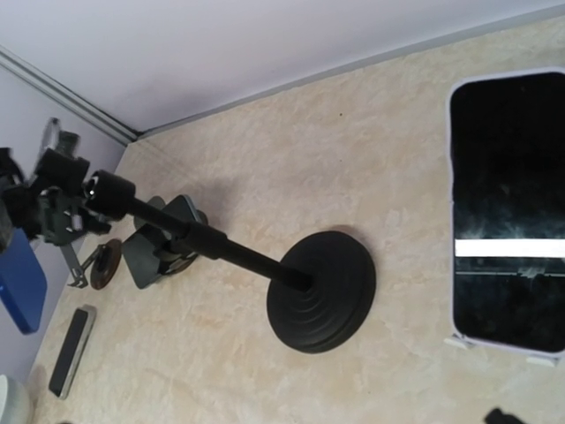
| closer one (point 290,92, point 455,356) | point 455,356 |
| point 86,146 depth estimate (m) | 0.945 |
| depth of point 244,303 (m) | 0.467 |
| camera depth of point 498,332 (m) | 0.232 |
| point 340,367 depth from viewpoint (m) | 0.353 |
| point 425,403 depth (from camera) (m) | 0.292 |
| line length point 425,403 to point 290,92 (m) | 0.437 |
